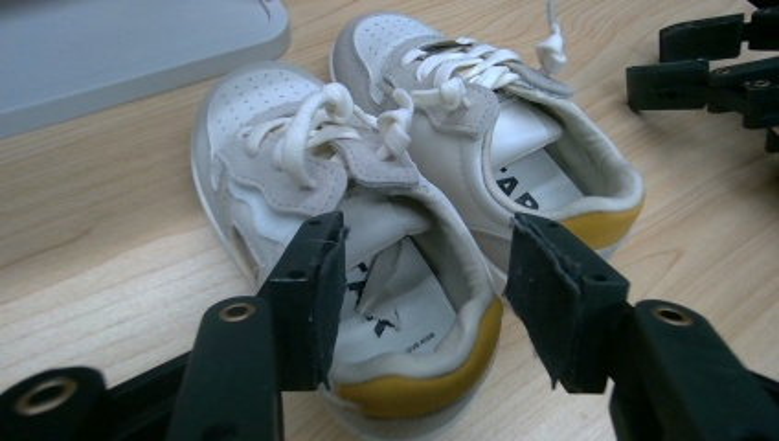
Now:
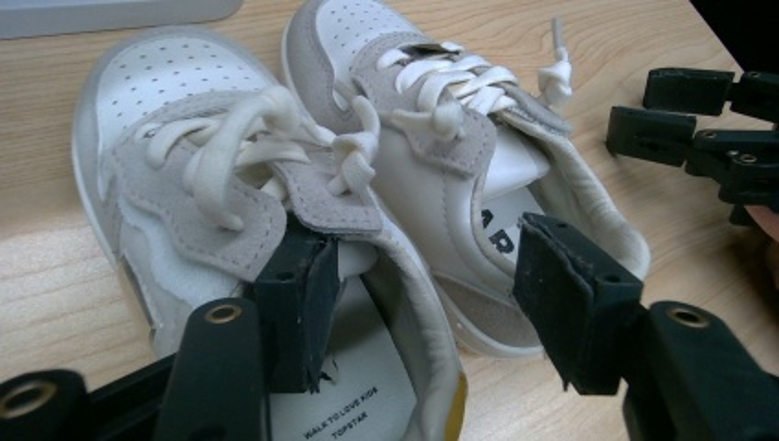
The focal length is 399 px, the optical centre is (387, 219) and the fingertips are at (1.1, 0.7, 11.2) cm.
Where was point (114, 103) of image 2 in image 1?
[219, 121]
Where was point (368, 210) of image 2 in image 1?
[407, 170]
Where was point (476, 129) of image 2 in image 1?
[480, 98]
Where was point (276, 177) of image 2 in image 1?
[338, 153]
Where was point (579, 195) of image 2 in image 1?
[590, 150]
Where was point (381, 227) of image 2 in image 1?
[418, 182]
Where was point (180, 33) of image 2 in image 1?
[262, 67]
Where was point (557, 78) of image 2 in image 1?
[551, 49]
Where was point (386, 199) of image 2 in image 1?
[422, 167]
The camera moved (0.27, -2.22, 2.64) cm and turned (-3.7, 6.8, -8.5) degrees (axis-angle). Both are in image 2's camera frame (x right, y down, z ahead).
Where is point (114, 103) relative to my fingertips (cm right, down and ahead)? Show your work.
Same point in image 1: (219, 121)
Lens distortion: small
Without the rotation = (219, 121) rotated by (3.7, -6.8, 8.5) degrees = (176, 57)
Parallax in x = 176 - 114 = 62 px
Pixels from centre = 176 - 387 = -211 px
Depth = (focal length * move right - pixels from centre * move ahead) / parallax = (399 * 0.27 - (-211) * 2.64) / 62 = (107.73 - (-557.04)) / 62 = 664.77 / 62 = 10.7 cm
Right of the camera = (x - centre x) * depth / focal length = (114 - 387) * 10.7 / 399 = -7.3 cm
Down from the camera = (y - centre y) * depth / focal length = (103 - 219) * 10.7 / 399 = -3.1 cm
Offset = (right, down, depth) - fingertips = (-7.3, -3.1, 10.7) - (1.1, 0.7, 11.2) = (-8.4, -3.8, -0.5) cm
Between the fingers? no
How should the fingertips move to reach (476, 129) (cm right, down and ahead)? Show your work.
Same point in image 1: (480, 98)
Lens distortion: small
Without the rotation = (480, 98) rotated by (3.7, -6.8, 8.5) degrees = (451, 84)
Parallax in y = 84 - 129 = -45 px
Pixels from centre = 84 - 219 = -135 px
Depth = (focal length * move down - pixels from centre * move ahead) / parallax = (399 * (-2.22) - (-135) * 2.64) / (-45) = (-885.78 - (-356.4)) / (-45) = -529.38 / (-45) = 11.8 cm
Right of the camera = (x - centre x) * depth / focal length = (476 - 387) * 11.8 / 399 = 2.6 cm
Down from the camera = (y - centre y) * depth / focal length = (129 - 219) * 11.8 / 399 = -2.7 cm
Offset = (right, down, depth) - fingertips = (2.6, -2.7, 11.8) - (1.1, 0.7, 11.2) = (1.5, -3.4, 0.6) cm
Between the fingers? no
